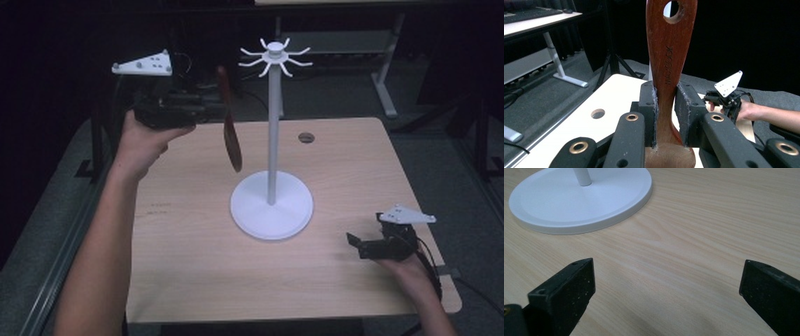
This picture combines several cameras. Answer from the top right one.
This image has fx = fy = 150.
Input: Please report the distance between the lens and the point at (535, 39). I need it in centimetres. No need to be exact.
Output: 158 centimetres
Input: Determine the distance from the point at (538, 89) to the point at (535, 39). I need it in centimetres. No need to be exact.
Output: 53 centimetres
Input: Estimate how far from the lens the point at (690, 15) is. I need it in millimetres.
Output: 73 millimetres
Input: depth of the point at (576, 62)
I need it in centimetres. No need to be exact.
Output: 216 centimetres
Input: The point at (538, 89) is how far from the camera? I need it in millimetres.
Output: 1673 millimetres
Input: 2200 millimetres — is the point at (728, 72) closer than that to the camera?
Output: yes
